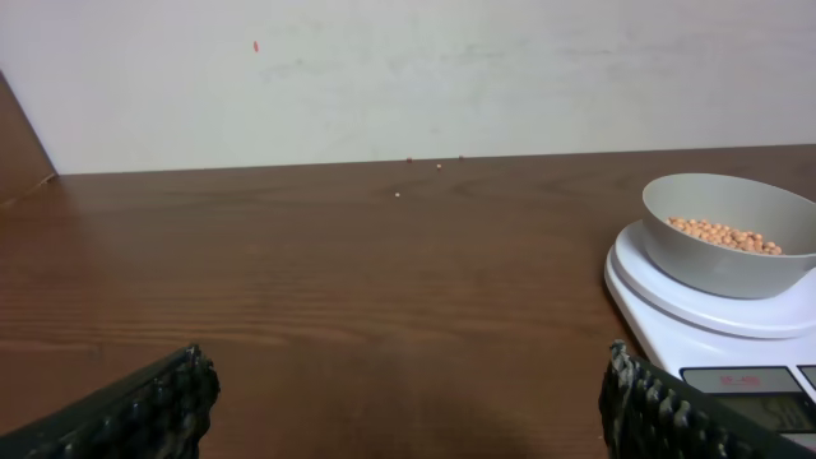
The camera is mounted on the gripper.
Fingertips: closer than 500 millimetres to the display at [778, 412]?
A: Yes B: No
A

Fingertips: closer than 200 millimetres to the scale at [729, 343]?
A: Yes B: No
B

Fingertips: closer than 200 millimetres to the bowl at [741, 203]?
A: Yes B: No
B

